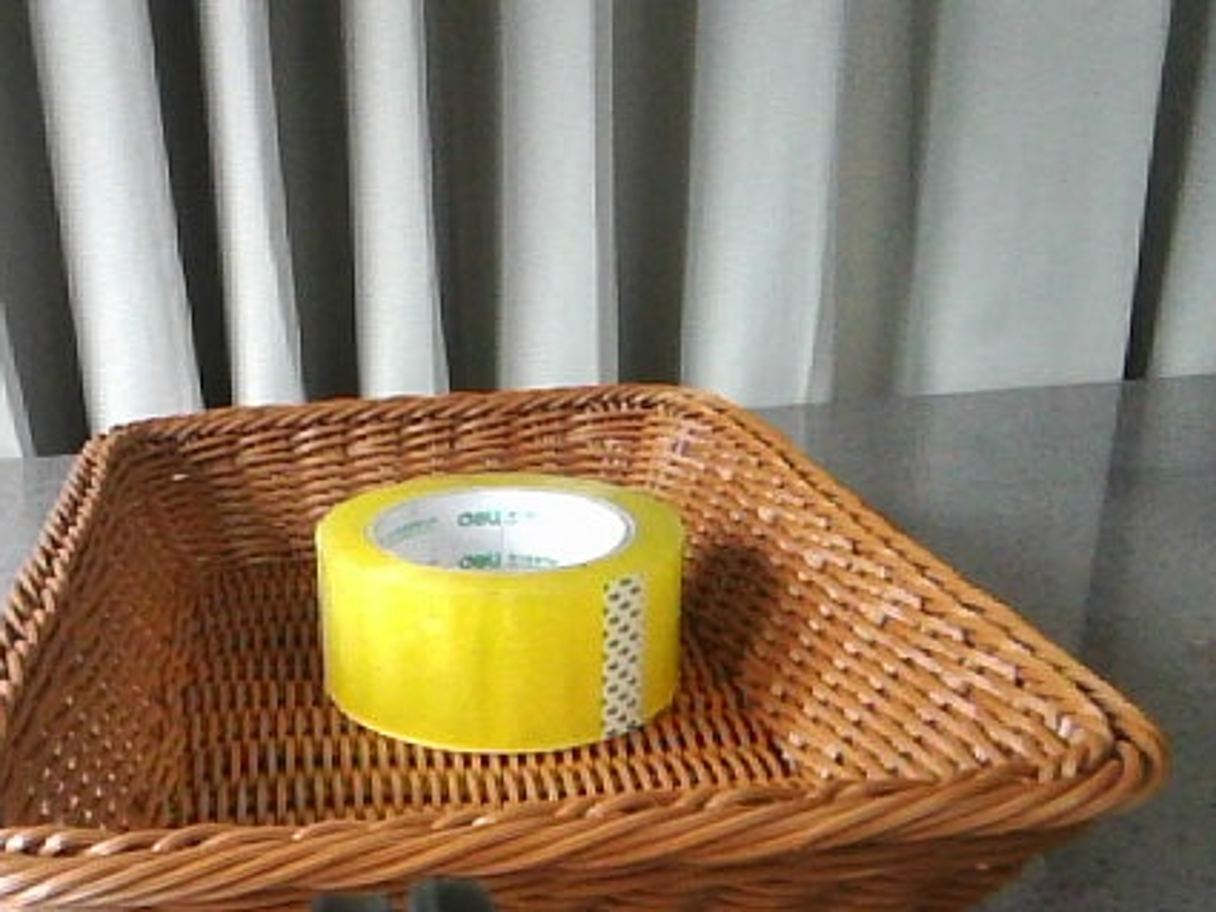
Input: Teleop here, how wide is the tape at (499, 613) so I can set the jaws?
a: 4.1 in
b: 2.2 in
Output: a: 4.1 in
